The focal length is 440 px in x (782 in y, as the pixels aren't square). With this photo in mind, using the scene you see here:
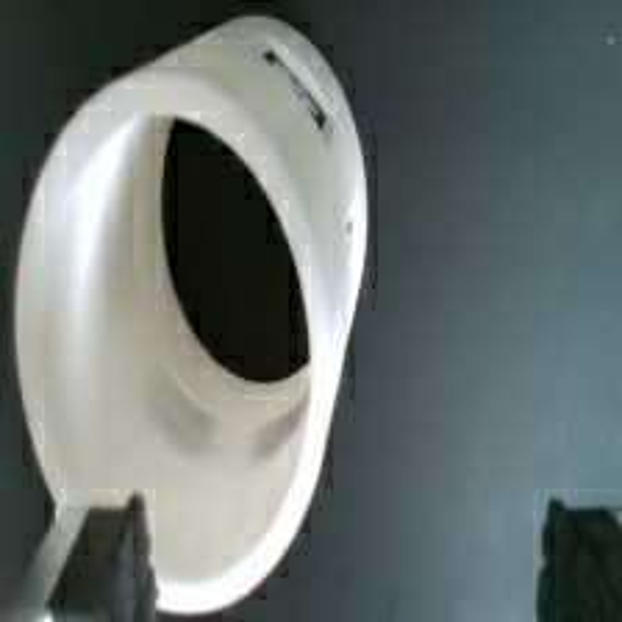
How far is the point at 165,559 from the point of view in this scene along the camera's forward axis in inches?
3.52

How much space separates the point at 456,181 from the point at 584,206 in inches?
2.01

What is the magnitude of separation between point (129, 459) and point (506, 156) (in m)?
0.149

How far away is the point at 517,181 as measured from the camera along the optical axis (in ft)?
0.576

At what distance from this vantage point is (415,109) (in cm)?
17.3

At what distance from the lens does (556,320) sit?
183mm

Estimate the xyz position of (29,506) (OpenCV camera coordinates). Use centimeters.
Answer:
(-13.3, 5.2, 20.4)

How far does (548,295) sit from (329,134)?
0.109 metres

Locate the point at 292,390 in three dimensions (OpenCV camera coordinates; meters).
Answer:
(-0.009, 0.020, 0.180)

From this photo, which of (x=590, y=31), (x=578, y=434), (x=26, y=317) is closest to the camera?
(x=26, y=317)

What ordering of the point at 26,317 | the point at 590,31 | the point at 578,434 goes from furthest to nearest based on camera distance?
the point at 578,434, the point at 590,31, the point at 26,317

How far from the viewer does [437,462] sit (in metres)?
0.194

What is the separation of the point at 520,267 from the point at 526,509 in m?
0.062

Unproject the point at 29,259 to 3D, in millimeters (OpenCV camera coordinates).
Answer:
(-52, -5, 80)

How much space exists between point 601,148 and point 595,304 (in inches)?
1.40

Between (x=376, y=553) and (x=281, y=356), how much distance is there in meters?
0.068

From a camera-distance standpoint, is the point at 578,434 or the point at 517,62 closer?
the point at 517,62

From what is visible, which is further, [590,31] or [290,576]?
[290,576]

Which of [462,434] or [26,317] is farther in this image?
[462,434]

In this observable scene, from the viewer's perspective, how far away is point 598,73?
0.169 metres

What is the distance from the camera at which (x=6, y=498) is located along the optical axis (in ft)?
0.668

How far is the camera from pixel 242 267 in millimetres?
184

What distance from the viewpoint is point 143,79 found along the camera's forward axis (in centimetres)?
7.8
